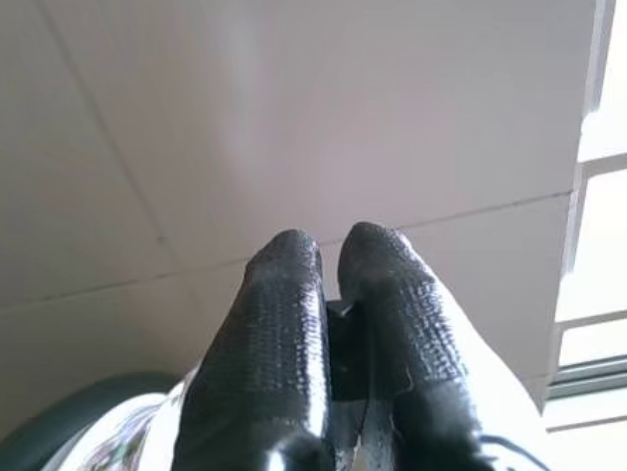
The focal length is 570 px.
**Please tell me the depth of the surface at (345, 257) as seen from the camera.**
Around 9.1 cm.

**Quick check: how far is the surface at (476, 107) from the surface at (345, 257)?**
Straight line: 24.6 cm.

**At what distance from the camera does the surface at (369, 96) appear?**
Roughly 29.9 cm.

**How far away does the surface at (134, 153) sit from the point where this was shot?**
Approximately 31.5 cm.

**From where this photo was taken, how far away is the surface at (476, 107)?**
About 31.1 cm.

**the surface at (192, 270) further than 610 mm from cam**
No.

